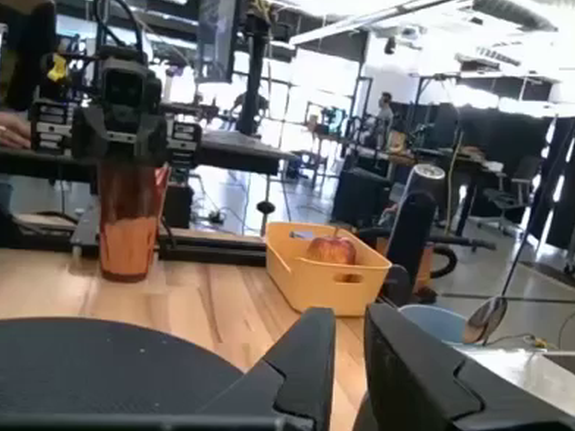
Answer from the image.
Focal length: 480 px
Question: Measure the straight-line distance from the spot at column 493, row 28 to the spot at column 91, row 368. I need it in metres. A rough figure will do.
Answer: Approx. 5.9 m.

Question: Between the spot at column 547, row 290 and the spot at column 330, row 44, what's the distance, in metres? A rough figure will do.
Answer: Approx. 3.5 m.

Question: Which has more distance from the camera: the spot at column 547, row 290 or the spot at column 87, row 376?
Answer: The spot at column 547, row 290.

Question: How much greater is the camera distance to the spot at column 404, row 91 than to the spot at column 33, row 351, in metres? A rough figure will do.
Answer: Approx. 5.1 m.

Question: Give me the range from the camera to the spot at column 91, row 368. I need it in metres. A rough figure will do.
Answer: Approx. 0.4 m.

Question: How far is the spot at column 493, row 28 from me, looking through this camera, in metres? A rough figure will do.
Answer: Approx. 5.3 m.

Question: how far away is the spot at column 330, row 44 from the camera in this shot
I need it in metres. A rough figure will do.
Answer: Approx. 5.4 m.

